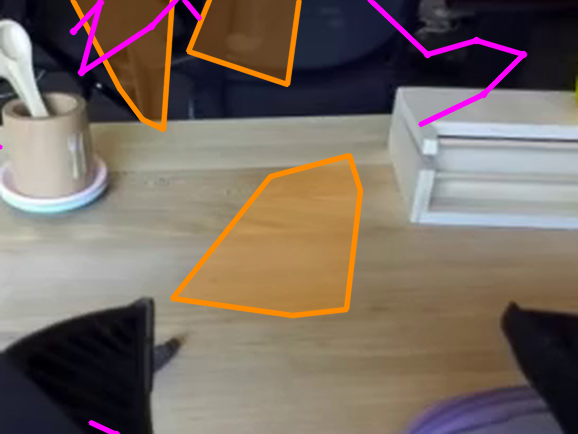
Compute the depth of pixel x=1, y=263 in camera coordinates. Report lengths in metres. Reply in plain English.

Depth: 0.526 m.

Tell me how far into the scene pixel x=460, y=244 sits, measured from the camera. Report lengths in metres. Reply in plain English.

Looks like 0.565 m.

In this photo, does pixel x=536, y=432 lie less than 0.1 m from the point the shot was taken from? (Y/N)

N.

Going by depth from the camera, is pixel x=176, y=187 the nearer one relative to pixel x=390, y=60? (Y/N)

Y.

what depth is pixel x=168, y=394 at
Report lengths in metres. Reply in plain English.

The camera is 0.430 m from pixel x=168, y=394.

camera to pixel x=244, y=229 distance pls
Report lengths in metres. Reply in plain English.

Roughly 0.576 m from the viewpoint.

